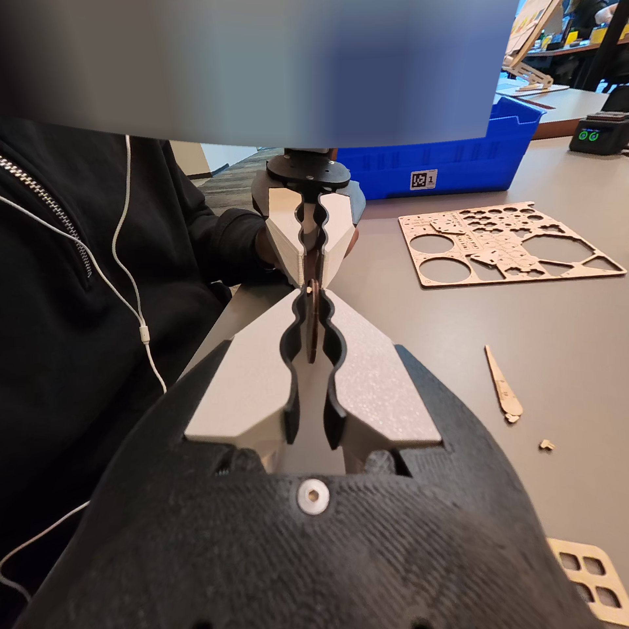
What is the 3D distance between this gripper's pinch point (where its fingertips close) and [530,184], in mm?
493

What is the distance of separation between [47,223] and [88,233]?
3.3 centimetres

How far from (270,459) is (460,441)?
0.469 ft

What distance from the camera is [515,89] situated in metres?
1.01

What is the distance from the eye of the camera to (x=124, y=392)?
0.21 meters

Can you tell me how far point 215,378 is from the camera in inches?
3.14

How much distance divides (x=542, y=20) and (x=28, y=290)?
1334 mm

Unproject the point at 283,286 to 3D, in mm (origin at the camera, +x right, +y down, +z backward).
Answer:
(-39, -34, -328)

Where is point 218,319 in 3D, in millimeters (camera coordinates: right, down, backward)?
(-107, 5, -295)

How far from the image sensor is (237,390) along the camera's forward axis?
7.6 centimetres

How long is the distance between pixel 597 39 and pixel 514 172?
4385mm

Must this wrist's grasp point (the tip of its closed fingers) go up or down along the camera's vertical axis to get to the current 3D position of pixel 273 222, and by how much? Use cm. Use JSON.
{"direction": "up", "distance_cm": 4.8}

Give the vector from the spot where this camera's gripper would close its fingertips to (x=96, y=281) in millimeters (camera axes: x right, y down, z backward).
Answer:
(-171, -11, -54)

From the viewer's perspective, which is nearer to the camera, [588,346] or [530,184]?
[588,346]

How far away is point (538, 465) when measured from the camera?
6.00 inches

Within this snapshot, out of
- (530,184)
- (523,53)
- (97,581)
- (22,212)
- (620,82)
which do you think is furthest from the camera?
(620,82)

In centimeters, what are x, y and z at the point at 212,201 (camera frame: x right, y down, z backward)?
(-115.2, -127.8, -298.0)

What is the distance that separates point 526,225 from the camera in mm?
337

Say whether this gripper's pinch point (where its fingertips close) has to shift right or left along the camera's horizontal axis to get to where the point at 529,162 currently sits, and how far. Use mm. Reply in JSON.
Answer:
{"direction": "right", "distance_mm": 414}

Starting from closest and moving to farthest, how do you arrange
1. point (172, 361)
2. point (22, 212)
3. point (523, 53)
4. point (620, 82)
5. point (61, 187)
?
point (22, 212)
point (61, 187)
point (172, 361)
point (523, 53)
point (620, 82)

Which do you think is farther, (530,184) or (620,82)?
(620,82)

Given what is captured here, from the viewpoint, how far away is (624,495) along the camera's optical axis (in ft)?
0.45

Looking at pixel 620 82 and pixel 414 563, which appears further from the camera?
pixel 620 82

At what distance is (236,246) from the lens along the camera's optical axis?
1.077ft

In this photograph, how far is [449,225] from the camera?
14.31 inches

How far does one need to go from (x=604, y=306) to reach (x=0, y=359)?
1.433ft

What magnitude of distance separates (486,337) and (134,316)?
0.30 m
